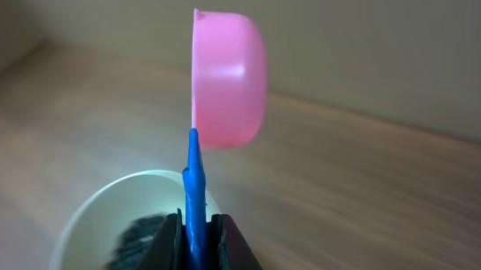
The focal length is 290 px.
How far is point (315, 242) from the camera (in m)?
0.333
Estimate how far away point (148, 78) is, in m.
0.620
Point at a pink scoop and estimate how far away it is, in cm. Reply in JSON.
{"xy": [228, 51], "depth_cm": 13.0}
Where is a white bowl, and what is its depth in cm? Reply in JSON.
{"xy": [145, 194], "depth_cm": 34.7}
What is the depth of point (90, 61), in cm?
73.0
